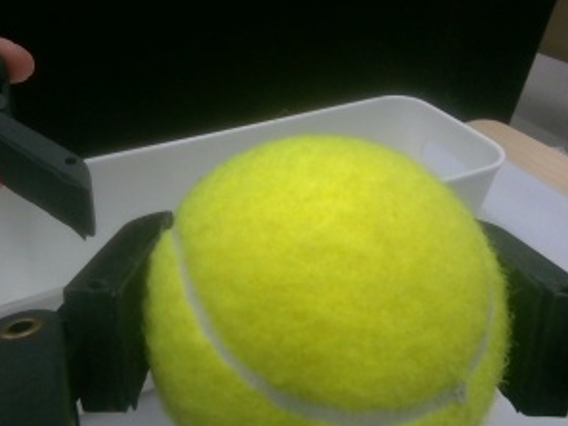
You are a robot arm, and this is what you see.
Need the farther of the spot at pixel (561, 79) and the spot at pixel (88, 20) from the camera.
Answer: The spot at pixel (561, 79)
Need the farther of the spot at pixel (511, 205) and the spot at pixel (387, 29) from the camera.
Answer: The spot at pixel (387, 29)
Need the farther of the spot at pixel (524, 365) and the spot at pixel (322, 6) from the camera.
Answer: The spot at pixel (322, 6)
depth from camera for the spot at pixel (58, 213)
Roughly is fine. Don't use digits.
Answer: One hundred twenty-seven millimetres
